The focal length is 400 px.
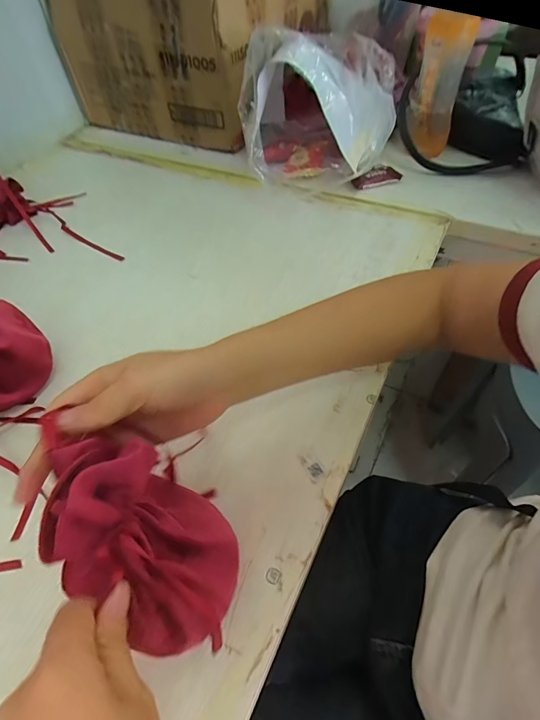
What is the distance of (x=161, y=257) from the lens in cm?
49.7

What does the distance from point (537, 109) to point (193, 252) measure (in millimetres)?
467

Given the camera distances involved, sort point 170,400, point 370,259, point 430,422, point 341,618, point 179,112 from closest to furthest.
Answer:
1. point 170,400
2. point 341,618
3. point 370,259
4. point 179,112
5. point 430,422

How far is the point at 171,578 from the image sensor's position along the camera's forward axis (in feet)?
0.693

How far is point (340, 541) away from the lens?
0.409m

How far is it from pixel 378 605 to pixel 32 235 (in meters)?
0.608

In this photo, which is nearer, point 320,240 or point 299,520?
point 299,520

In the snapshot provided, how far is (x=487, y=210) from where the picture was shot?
605 mm

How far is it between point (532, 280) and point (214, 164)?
517 millimetres

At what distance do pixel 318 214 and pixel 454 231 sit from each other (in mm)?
182

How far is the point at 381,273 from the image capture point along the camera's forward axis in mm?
469

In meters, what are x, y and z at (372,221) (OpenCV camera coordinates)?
(0.136, -0.184, 0.524)

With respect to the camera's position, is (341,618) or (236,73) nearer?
(341,618)

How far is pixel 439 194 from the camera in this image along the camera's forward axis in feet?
1.987

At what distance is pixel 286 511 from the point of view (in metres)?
0.300

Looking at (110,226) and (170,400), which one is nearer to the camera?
(170,400)

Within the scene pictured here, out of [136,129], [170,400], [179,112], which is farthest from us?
[136,129]

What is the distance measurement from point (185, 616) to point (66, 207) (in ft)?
1.871

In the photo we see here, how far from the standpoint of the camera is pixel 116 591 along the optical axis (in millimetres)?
193

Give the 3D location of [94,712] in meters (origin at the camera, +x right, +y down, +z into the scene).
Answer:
(-0.064, 0.130, 0.145)

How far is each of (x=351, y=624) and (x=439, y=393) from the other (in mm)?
904

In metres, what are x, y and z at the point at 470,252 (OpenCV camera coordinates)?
(0.271, -0.146, 0.535)

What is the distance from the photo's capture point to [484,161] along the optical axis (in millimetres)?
575
